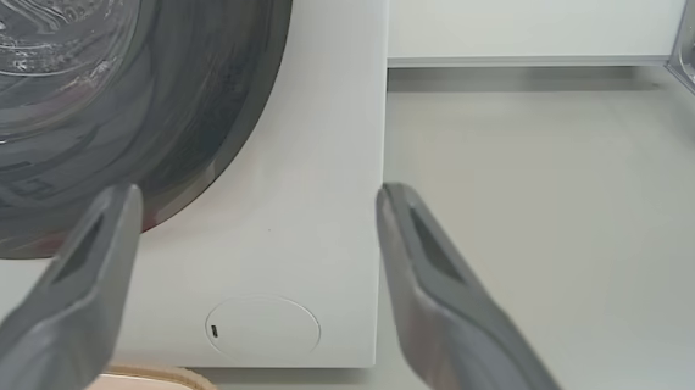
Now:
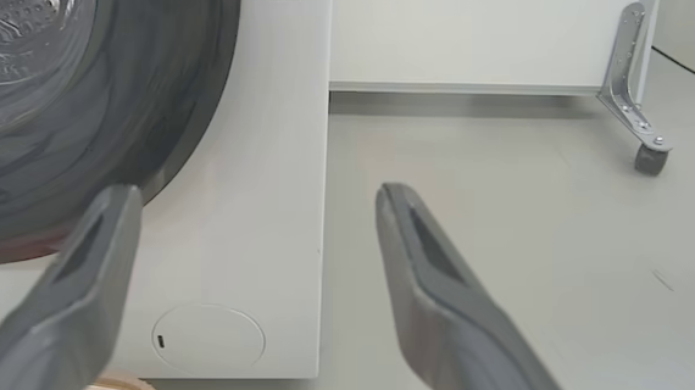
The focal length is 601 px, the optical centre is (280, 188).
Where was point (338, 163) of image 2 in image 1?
[391, 144]
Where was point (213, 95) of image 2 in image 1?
[265, 81]
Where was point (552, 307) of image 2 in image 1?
[621, 293]
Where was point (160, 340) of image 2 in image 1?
[214, 330]
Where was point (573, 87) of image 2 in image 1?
[639, 56]
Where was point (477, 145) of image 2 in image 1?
[534, 121]
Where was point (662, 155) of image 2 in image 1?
out of view
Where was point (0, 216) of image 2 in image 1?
[51, 210]
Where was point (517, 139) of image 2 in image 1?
[577, 114]
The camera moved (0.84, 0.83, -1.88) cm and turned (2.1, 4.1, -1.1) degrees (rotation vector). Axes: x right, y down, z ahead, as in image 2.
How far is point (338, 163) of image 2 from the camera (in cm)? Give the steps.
Same point in image 1: (391, 144)
Lens distortion: small
With the camera's turn undone = (391, 144) rotated by (-2.1, -4.1, 1.1) degrees = (347, 168)
Disparity in x = 347 - 338 = 9 px, too small to triangulate
Depth ≈ 103.1 cm
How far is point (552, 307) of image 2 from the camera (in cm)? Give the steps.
Same point in image 1: (621, 293)
Lens distortion: small
With the camera's turn undone = (621, 293) rotated by (-2.1, -4.1, 1.1) degrees = (566, 318)
Disparity in x = 566 - 552 = 14 px
Pixels from centre = 566 - 280 = 286 px
Depth = (focal length * move right - pixels from centre * move ahead) / disparity = (601 * 0.84 - 286 * (-1.88)) / 14 = (504.84 - (-537.68)) / 14 = 1042.52 / 14 = 74.5 cm
